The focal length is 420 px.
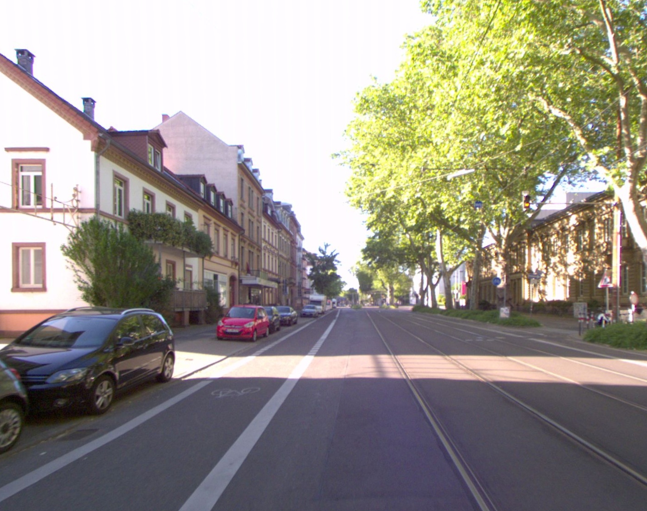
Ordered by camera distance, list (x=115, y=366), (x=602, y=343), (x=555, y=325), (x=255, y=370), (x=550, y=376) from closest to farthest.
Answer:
(x=115, y=366)
(x=550, y=376)
(x=255, y=370)
(x=602, y=343)
(x=555, y=325)

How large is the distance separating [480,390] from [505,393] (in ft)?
1.42

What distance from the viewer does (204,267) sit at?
26462 millimetres

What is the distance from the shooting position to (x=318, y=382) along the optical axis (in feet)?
28.5

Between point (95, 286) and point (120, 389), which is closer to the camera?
point (120, 389)

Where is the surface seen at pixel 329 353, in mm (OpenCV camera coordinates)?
(272, 3267, 13627)

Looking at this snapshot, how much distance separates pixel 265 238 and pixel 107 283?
3429 cm

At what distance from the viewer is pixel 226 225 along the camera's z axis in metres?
35.9

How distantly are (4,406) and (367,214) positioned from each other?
114ft

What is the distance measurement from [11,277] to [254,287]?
28.2 metres

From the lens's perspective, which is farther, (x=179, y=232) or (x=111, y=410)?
(x=179, y=232)

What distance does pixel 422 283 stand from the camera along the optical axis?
227 feet

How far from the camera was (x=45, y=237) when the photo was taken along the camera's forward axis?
58.5ft

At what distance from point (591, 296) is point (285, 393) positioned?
38.5 m

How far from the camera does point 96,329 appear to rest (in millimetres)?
7485

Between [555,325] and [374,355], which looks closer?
[374,355]

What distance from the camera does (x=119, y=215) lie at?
2031cm

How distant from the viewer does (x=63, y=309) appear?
17483 millimetres

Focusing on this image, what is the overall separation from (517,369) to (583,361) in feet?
9.88

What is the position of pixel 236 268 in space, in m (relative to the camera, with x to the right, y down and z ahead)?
(-7.54, 1.33, 38.34)

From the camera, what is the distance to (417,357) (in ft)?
39.0

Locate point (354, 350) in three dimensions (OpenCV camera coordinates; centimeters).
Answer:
(112, 328, 1394)

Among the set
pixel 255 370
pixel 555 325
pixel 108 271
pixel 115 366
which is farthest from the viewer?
pixel 555 325
